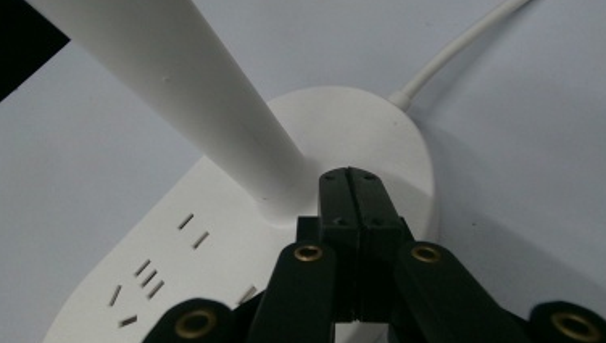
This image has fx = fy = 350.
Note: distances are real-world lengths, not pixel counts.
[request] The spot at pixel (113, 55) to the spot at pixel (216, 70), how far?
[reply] The actual distance between the spot at pixel (113, 55) and the spot at pixel (216, 70) is close to 0.020 m.
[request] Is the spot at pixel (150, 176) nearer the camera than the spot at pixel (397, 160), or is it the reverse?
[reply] Measured from the camera, the closer of the spot at pixel (150, 176) and the spot at pixel (397, 160) is the spot at pixel (397, 160).
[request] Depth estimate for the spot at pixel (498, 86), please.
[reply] The estimated depth of the spot at pixel (498, 86) from the camera is 0.151 m.
